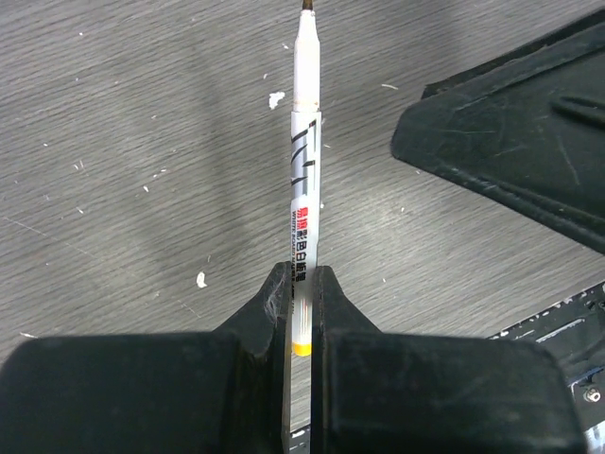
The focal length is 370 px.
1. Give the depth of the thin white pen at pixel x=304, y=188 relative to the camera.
12.7 centimetres
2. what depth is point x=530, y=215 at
8.4 centimetres
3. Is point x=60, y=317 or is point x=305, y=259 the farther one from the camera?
Point x=60, y=317
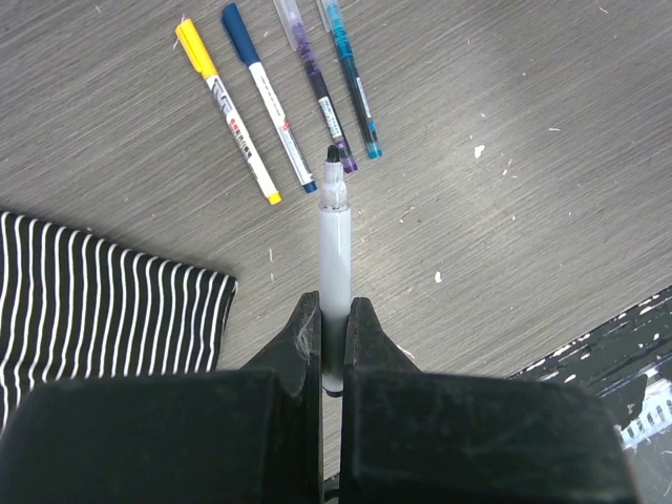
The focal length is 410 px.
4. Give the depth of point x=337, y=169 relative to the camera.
10.2 centimetres
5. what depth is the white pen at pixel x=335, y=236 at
10.9 centimetres
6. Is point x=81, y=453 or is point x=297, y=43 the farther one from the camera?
Point x=297, y=43
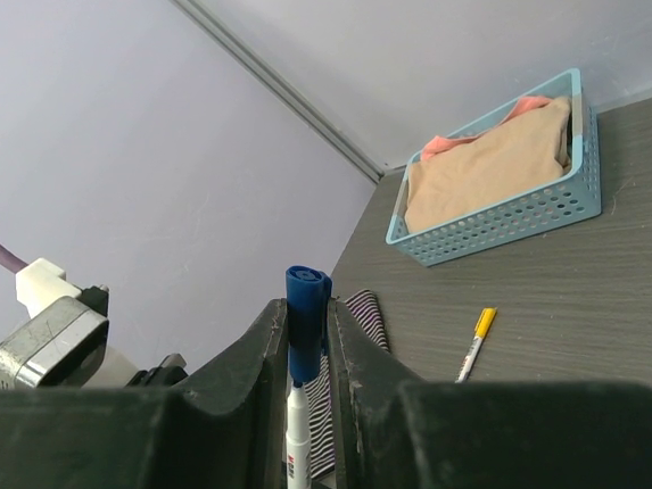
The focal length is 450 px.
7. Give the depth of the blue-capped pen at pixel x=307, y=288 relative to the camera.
13.3 centimetres
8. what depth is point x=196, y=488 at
4.5 centimetres
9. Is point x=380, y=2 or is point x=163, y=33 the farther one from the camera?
Point x=163, y=33
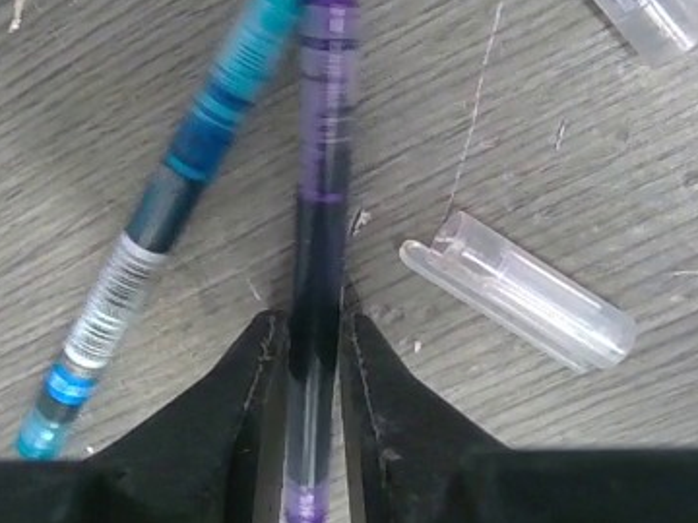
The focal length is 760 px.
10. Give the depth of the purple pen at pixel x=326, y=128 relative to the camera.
13.0 centimetres
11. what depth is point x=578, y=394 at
15.6 centimetres
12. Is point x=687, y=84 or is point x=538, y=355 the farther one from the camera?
Point x=538, y=355
